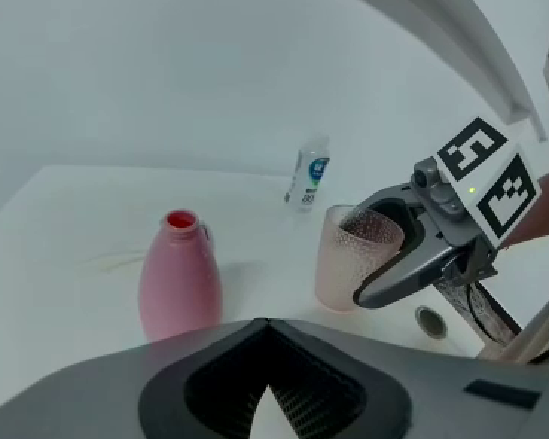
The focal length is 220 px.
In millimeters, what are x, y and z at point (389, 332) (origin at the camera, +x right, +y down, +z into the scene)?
(170, 169, 296)

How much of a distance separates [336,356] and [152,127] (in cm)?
60.0

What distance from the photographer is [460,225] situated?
0.156 m

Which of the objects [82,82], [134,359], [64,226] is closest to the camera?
[134,359]

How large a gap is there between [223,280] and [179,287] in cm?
14.7

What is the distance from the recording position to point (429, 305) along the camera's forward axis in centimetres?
36.3

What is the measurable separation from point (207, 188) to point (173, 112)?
0.215 meters

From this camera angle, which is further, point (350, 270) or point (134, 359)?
point (350, 270)

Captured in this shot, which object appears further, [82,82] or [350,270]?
[82,82]

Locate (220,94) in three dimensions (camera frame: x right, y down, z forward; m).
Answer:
(-0.132, -0.311, 0.503)

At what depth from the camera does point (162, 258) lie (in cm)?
15.5

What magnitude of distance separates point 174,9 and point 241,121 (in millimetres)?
317

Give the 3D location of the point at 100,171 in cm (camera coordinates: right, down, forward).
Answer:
(-40.6, -10.9, 43.6)

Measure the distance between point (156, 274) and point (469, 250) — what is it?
0.838 ft

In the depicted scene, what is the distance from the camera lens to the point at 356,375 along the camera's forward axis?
0.200ft

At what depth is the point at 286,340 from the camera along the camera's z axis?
0.095 metres

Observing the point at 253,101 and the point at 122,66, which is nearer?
the point at 122,66

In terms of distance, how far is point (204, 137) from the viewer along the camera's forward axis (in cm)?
55.3

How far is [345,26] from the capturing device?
1.583ft

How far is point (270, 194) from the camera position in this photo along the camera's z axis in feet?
1.806

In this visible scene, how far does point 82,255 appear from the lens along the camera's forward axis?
258 mm

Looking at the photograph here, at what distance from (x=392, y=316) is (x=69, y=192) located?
63.1cm

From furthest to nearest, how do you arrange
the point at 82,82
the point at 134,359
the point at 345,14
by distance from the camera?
the point at 345,14 → the point at 82,82 → the point at 134,359
